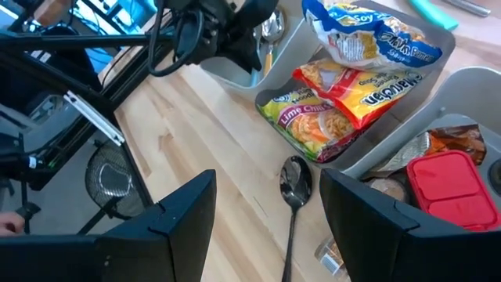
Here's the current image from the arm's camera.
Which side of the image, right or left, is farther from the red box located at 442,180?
left

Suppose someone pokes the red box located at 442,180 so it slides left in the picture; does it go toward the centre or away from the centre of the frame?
toward the centre

